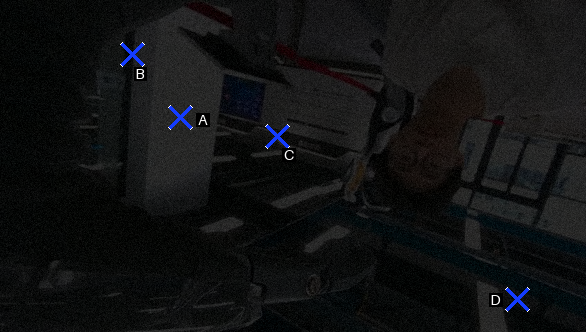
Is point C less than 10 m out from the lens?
yes
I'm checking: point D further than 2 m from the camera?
yes
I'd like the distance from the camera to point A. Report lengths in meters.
approximately 3.21 m
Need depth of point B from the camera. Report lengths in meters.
approximately 2.97 m
